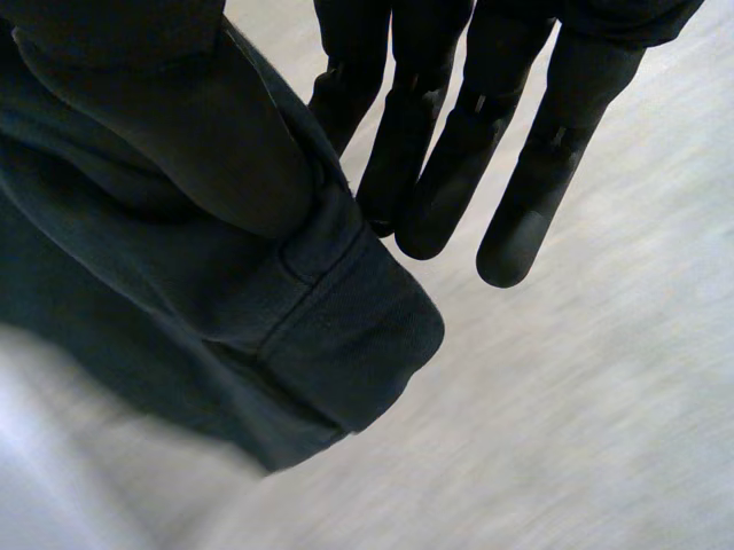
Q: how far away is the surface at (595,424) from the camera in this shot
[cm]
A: 45.9 cm, roughly.
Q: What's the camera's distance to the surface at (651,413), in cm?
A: About 45.7 cm.
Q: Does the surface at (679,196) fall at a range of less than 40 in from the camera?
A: Yes
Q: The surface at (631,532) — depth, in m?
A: Roughly 0.466 m.
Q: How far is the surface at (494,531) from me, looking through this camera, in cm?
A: 46.6 cm, roughly.
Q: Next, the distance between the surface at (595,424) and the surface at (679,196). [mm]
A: Somewhere around 247 mm.
